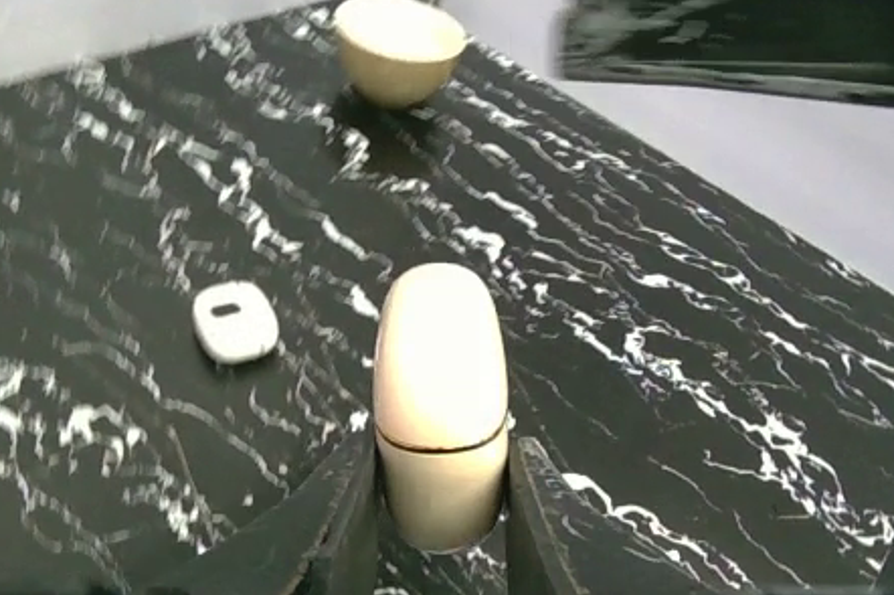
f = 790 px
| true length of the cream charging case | 5.1cm. |
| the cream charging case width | 2.2cm. |
